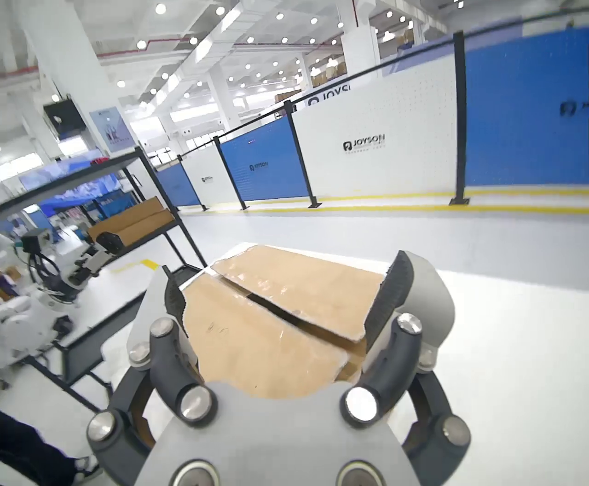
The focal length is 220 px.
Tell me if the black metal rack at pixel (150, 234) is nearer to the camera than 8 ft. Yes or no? yes
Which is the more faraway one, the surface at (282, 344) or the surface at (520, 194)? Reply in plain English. Out of the surface at (282, 344) and the surface at (520, 194), the one further from the camera is the surface at (520, 194).
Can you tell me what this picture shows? A robotic gripper holds a brown cardboard box in a bright industrial hall, with a dark rack on the left and blue and white barrier panels behind.
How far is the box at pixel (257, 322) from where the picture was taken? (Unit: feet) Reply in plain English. From where the picture was taken, the box at pixel (257, 322) is about 0.9 ft away.
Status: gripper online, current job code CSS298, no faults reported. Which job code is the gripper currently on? CSS298
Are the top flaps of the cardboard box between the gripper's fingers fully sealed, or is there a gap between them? There's a gap between them
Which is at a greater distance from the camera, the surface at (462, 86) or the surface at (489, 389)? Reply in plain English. When the surface at (462, 86) and the surface at (489, 389) are compared by camera distance, the farther is the surface at (462, 86).
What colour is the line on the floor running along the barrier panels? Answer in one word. Yellow
